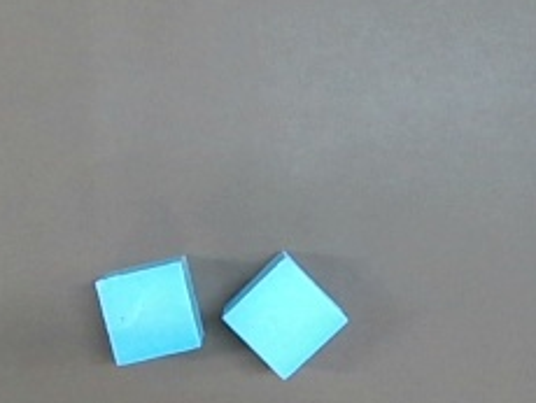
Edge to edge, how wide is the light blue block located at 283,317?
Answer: Just about 65 mm.
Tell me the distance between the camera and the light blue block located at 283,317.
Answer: About 608 mm from the camera.
